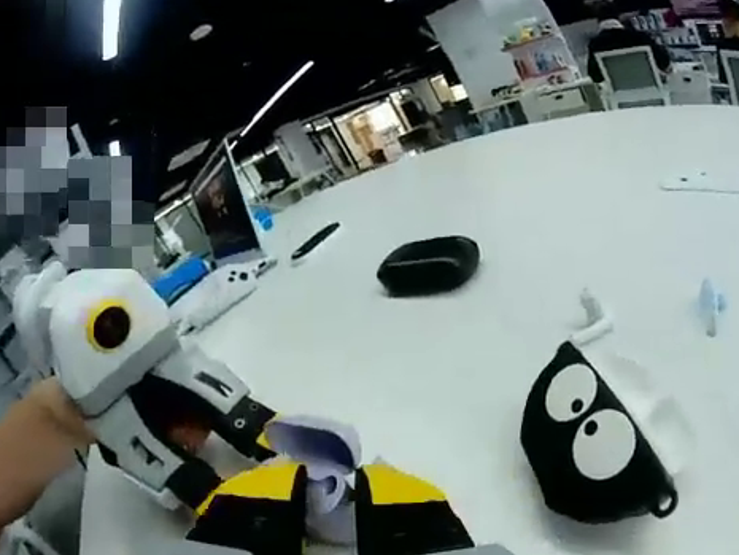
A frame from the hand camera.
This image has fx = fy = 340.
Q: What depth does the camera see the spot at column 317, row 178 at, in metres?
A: About 5.483 m.
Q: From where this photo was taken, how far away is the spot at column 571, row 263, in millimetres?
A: About 208 mm.
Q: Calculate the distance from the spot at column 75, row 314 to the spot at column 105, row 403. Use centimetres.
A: About 5.3 cm.
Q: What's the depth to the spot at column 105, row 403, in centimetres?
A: About 12.7 cm.
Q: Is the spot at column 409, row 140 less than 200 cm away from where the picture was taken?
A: No.
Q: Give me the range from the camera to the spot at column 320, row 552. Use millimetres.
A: About 107 mm.
